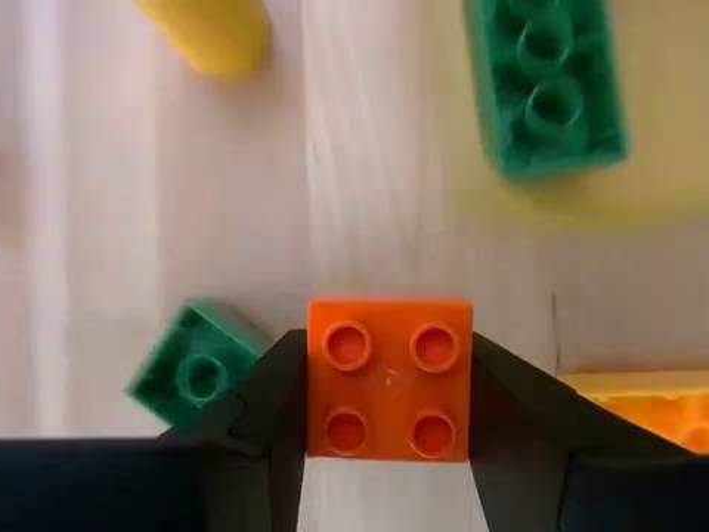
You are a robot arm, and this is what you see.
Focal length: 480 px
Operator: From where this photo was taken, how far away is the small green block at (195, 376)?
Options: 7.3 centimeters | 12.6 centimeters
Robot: 12.6 centimeters
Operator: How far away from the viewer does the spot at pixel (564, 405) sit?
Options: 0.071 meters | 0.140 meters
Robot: 0.071 meters
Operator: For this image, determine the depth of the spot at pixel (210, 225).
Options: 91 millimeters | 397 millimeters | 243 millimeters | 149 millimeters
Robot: 149 millimeters
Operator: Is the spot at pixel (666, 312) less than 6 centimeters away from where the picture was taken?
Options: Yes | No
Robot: No
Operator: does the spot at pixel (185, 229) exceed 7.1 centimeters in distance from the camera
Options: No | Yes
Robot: Yes
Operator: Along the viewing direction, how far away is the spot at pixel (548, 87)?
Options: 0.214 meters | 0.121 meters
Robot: 0.121 meters
